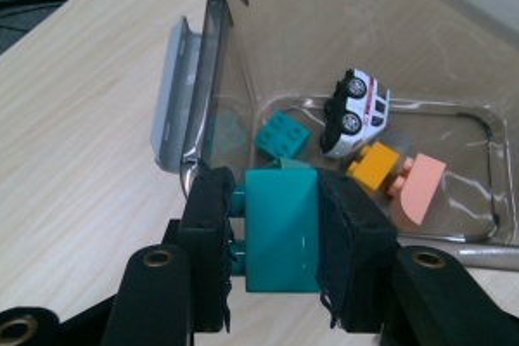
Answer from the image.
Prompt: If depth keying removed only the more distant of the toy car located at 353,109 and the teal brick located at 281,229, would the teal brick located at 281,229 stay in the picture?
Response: Yes

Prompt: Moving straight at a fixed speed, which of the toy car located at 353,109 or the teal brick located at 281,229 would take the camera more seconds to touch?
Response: The toy car

